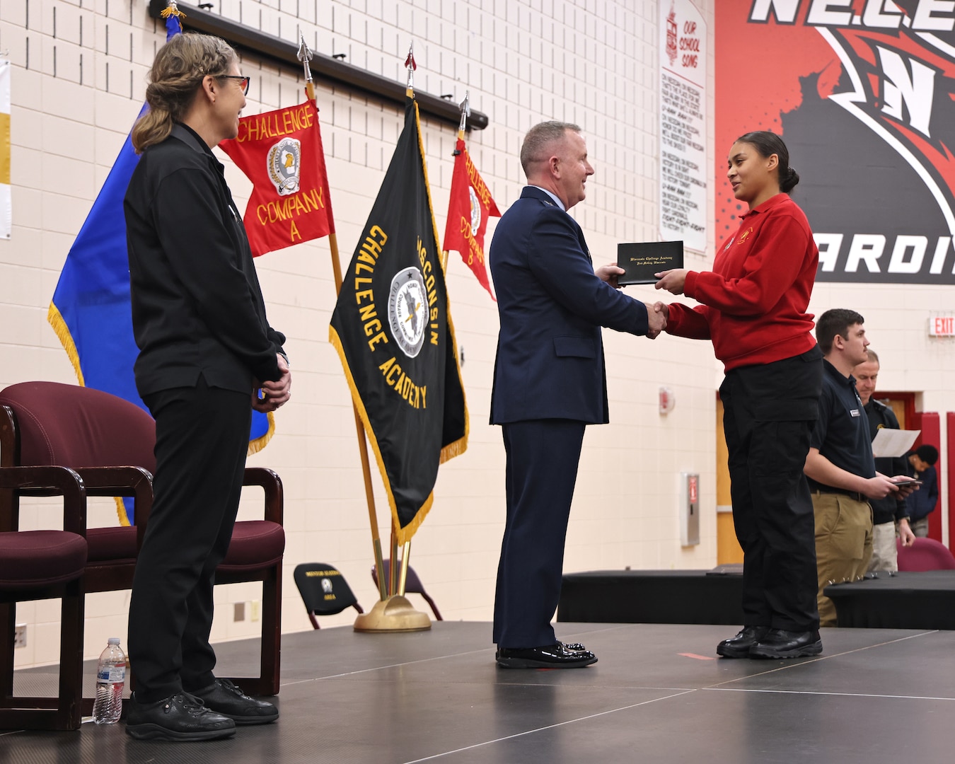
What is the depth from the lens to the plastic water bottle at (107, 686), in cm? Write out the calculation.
Opposite edges: (115, 637), (105, 724)
Actual size across the view ≈ 19.5 cm
Size in the image = √((115 − 105)² + (724 − 637)²) = 88 px
Focal length ≈ 1120 px
Depth = focal length × actual size / size in the image = 1120 × 19.5 / 88 = 248.2 cm
